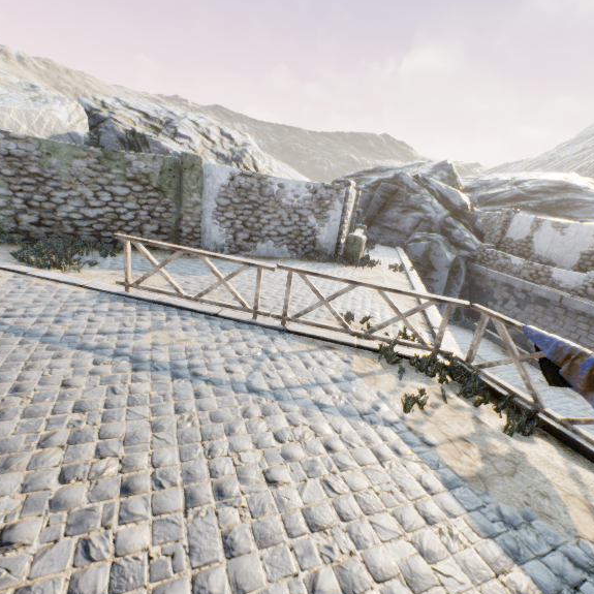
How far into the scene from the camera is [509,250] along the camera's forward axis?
1830cm

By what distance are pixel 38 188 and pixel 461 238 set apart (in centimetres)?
2018

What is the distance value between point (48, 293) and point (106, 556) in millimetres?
5930

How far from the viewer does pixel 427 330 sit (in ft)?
25.0

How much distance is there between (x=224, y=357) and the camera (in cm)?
518

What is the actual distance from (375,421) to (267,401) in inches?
55.8

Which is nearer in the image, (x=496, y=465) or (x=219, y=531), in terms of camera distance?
(x=219, y=531)

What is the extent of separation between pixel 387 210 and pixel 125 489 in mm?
22247

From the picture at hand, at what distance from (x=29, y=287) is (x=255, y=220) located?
7353 millimetres

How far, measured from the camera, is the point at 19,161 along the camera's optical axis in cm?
938

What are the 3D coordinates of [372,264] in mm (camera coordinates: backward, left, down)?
(-13410, -3047, -1277)

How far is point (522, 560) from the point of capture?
8.79 feet

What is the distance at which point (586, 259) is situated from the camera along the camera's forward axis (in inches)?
570

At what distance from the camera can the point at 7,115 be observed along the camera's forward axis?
10891 millimetres

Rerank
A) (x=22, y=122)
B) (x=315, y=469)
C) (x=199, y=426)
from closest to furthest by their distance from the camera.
(x=315, y=469) → (x=199, y=426) → (x=22, y=122)

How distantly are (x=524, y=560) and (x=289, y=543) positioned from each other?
1.98 meters

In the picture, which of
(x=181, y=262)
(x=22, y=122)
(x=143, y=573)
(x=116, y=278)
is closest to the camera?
(x=143, y=573)

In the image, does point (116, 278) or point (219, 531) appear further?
point (116, 278)

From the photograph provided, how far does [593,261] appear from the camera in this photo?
1419 cm

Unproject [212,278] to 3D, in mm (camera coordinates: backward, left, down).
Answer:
(-9161, 2340, -501)

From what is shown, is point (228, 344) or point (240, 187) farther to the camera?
point (240, 187)

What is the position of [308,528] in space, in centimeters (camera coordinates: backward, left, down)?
(-270, -9, 194)

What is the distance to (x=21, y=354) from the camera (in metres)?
4.51
